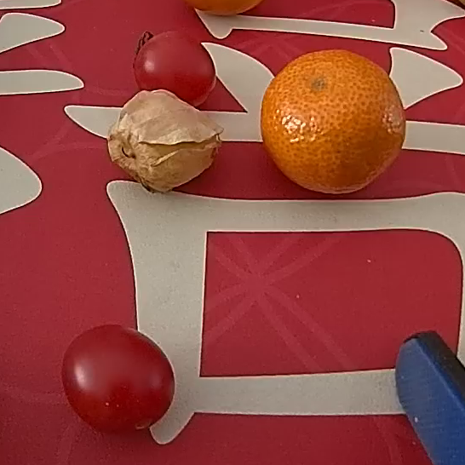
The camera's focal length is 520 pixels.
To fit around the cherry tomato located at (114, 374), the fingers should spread 0.9 inches.
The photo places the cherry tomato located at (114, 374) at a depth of 3.7 inches.
